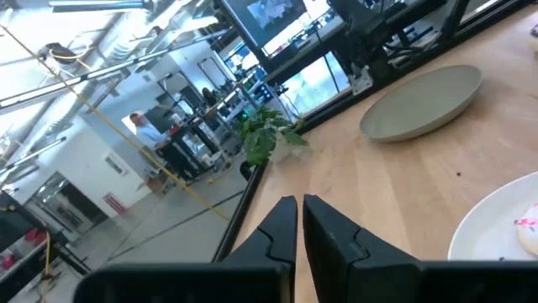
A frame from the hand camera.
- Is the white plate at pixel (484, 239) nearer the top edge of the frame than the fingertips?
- No.
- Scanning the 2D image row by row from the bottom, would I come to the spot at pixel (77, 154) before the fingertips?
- No.
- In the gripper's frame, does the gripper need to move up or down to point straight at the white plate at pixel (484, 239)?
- In gripper coordinates, pointing straight at the white plate at pixel (484, 239) requires the gripper to move down.
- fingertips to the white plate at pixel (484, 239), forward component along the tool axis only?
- In the pointing direction, the distance still to close between the jaws and the white plate at pixel (484, 239) is 8.8 centimeters.
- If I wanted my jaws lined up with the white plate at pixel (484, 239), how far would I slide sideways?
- The horizontal offset in the image from the tool tip to the white plate at pixel (484, 239) is 16.5 centimeters to the right.
